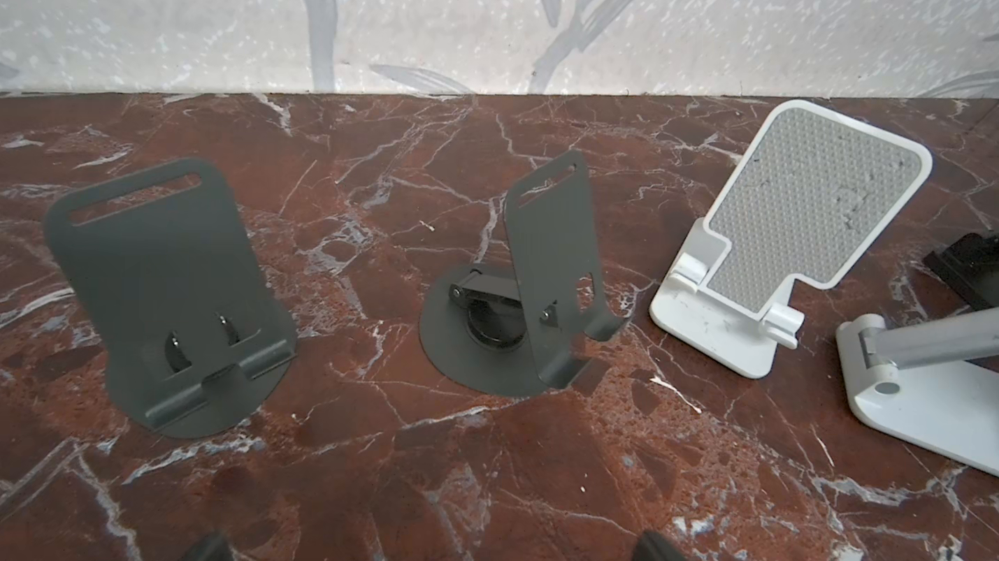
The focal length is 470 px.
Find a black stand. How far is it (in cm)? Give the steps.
Position in the image: (194, 327)
Edges: (127, 175), (229, 427)
Apparent size = sqrt((229 - 127)^2 + (427 - 175)^2) = 272 px
True size: about 11.0 cm
Distance from the camera = focal length * true size / apparent size = 470 * 11.0 / 272 = 19.0 cm
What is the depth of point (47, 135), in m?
0.33
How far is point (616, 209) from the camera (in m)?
0.33
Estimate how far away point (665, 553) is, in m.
0.09
